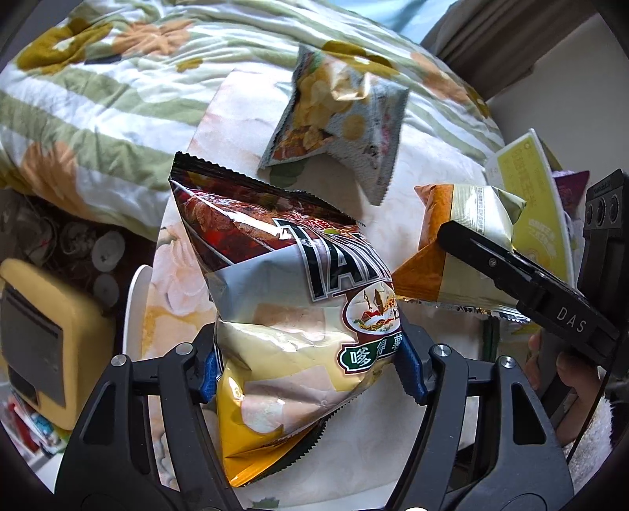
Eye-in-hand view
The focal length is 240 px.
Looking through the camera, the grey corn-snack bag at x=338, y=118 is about 15 cm away.
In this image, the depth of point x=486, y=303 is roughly 12 cm.
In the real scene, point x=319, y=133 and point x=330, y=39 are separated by 68 cm, point to point.
